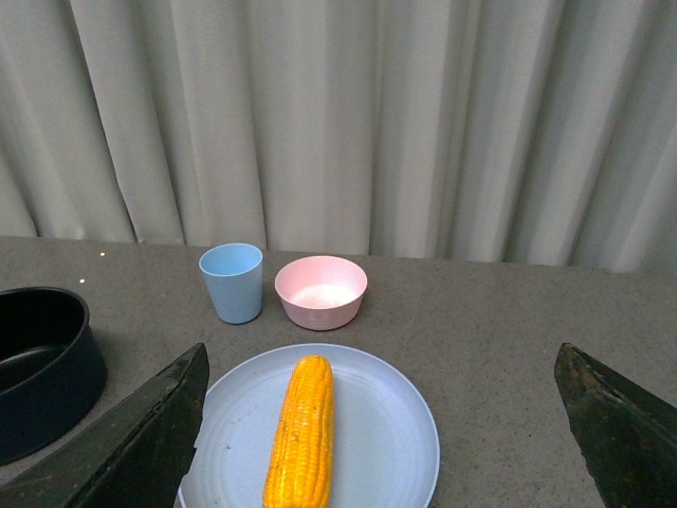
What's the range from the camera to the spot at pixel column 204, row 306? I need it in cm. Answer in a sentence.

I'd estimate 58.4 cm.

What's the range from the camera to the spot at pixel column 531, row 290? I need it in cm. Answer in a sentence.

I'd estimate 61.8 cm.

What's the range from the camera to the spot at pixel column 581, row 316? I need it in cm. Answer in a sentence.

I'd estimate 56.3 cm.

